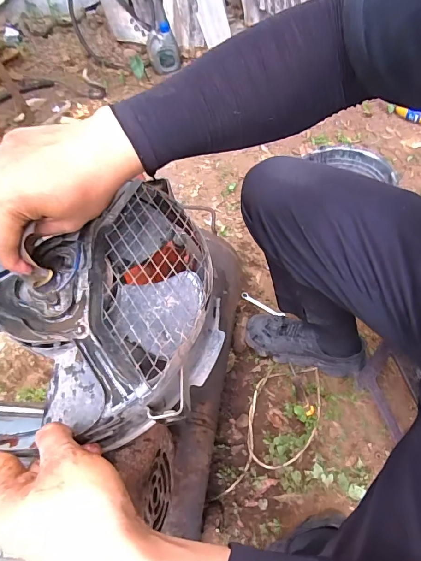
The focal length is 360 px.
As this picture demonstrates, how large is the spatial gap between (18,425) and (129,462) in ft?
0.422

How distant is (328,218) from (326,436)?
1.629 ft

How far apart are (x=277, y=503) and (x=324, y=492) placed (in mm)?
99

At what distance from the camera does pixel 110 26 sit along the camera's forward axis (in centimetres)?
184.6

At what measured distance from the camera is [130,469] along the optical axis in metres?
0.331

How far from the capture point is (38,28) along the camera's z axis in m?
1.982

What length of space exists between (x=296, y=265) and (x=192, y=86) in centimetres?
31.6

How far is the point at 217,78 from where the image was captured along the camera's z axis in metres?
0.327

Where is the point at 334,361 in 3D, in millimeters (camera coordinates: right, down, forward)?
(292, 193, 796)

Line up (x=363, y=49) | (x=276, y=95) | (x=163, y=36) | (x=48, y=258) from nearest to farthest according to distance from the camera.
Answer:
(x=363, y=49) → (x=276, y=95) → (x=48, y=258) → (x=163, y=36)

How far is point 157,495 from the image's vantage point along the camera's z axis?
1.267 feet

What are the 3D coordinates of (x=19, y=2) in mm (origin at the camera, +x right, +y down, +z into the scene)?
(-839, -1254, 1922)

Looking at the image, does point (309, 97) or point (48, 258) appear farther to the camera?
point (48, 258)

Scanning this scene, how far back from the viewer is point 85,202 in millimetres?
329

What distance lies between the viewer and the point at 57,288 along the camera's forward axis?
356 millimetres

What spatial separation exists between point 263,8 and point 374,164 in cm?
122.3

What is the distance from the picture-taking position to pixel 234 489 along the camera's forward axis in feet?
2.374

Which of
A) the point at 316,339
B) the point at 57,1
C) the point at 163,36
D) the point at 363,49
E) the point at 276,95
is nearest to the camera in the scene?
the point at 363,49

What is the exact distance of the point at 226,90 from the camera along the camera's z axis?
0.328 meters

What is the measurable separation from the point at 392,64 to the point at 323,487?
2.388 ft

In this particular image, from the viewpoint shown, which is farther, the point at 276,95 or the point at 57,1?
the point at 57,1

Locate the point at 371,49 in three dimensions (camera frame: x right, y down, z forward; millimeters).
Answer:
(131, -182, 288)

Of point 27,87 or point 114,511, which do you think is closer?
point 114,511
